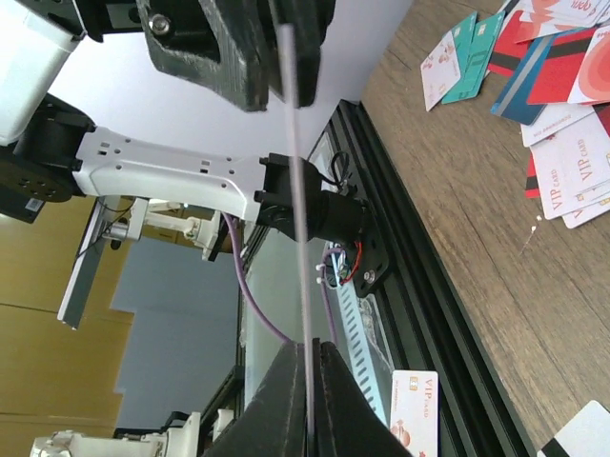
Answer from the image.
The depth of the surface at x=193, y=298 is 349 centimeters.
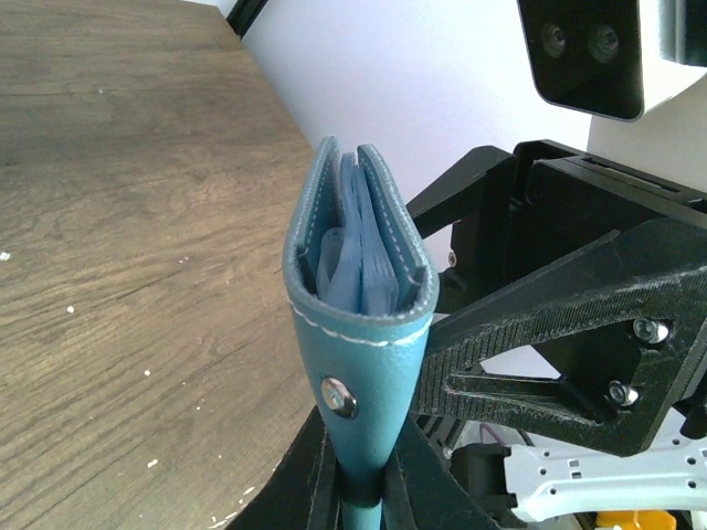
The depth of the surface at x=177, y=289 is 45 centimeters.
